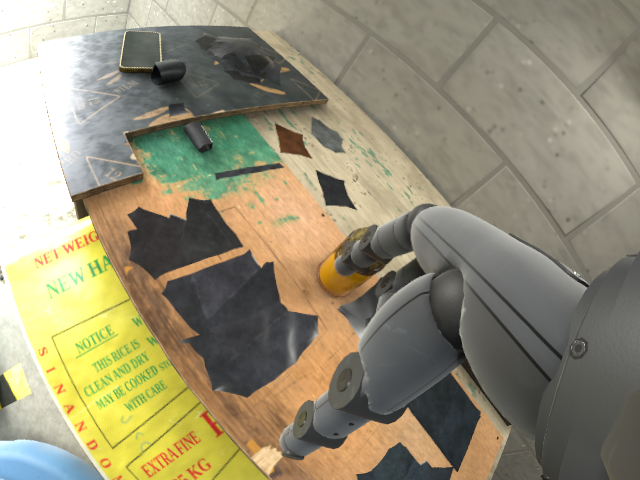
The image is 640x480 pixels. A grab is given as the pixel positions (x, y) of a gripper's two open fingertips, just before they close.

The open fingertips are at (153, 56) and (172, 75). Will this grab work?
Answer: No

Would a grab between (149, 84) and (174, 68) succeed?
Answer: Yes

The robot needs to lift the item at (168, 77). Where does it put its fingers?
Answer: [[146, 81], [191, 74]]

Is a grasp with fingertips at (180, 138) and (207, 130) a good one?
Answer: Yes

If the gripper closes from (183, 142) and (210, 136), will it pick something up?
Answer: Yes

